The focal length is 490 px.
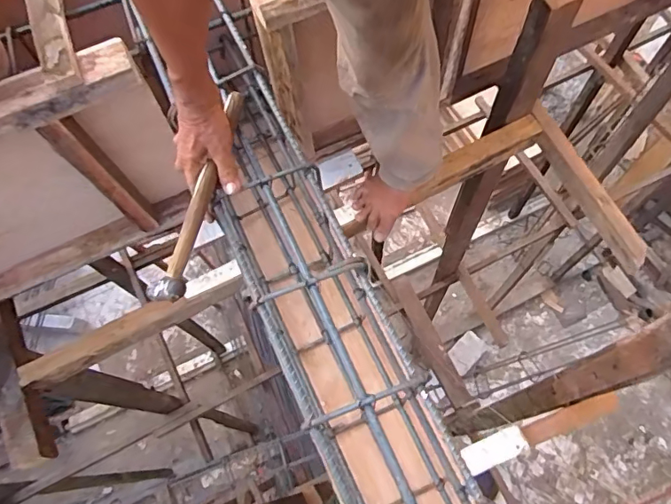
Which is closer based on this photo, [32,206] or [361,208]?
[32,206]

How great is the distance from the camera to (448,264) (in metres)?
1.971

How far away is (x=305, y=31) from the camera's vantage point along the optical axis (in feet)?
2.971

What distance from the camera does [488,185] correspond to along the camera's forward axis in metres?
1.460

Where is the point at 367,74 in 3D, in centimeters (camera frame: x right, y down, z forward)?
(4.3, -23.6, 65.4)

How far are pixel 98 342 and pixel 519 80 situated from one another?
97.1cm

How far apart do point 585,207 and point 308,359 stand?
676 mm

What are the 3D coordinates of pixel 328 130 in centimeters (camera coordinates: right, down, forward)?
(-1.4, -25.0, 101.7)

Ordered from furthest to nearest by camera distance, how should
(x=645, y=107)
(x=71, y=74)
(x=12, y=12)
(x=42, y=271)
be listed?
(x=645, y=107), (x=42, y=271), (x=12, y=12), (x=71, y=74)

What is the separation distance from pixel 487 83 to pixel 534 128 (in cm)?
14.8

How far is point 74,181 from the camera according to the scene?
840mm

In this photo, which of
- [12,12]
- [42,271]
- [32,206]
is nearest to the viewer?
[12,12]

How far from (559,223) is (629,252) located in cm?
135.7

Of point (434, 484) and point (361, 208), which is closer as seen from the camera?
point (434, 484)

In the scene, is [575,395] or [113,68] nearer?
[113,68]

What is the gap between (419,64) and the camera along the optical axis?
73.6cm

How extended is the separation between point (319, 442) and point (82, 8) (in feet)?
2.350

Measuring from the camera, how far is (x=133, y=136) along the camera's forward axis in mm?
875

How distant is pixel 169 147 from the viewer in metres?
0.946

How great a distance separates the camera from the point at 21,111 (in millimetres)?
649

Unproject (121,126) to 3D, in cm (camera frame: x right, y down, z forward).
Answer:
(-35.8, -21.1, 84.2)

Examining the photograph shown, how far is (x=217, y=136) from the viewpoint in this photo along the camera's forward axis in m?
0.601

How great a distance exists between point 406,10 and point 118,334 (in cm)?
78.1
